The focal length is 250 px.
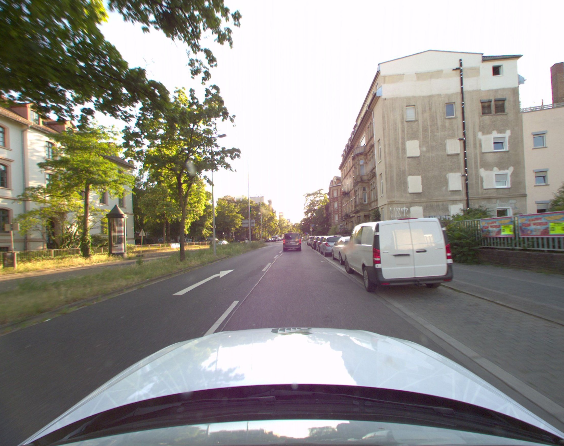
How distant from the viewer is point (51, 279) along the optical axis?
7.82 meters

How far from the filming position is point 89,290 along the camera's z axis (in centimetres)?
633

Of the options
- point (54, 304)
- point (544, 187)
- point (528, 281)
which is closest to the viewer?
point (54, 304)

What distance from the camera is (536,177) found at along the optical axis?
88.1ft

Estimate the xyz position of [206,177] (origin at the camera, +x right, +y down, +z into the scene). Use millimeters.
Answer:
(-3939, -2317, 13252)

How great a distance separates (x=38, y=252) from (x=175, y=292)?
936 inches

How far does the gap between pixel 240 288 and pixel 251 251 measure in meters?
18.1

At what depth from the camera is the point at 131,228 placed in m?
40.3

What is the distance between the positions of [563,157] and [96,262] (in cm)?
4359

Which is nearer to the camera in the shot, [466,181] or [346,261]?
[346,261]

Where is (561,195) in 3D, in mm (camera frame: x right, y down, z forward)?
(12507, -1213, 10815)

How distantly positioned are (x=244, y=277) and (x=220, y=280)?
0.96 m

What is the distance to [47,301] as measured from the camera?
538 cm

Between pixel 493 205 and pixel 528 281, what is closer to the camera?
pixel 528 281

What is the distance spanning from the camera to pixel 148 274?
9063mm

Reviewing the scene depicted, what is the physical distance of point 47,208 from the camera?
22.0 meters

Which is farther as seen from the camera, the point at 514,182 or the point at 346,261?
the point at 514,182

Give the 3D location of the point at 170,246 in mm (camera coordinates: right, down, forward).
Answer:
(-19637, 4093, 44137)

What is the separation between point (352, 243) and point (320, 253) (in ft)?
41.5

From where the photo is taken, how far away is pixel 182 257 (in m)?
13.5

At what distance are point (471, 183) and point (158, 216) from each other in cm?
4645

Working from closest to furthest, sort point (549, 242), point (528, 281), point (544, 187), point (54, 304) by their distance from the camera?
1. point (54, 304)
2. point (528, 281)
3. point (549, 242)
4. point (544, 187)

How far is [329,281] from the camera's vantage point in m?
8.04
